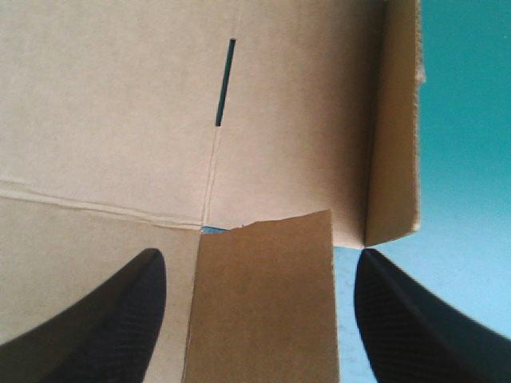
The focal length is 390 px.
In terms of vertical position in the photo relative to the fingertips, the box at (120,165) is further up.
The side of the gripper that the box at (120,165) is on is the left.
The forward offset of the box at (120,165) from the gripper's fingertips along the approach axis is 0.11 m.
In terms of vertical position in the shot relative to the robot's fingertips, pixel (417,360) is further down.
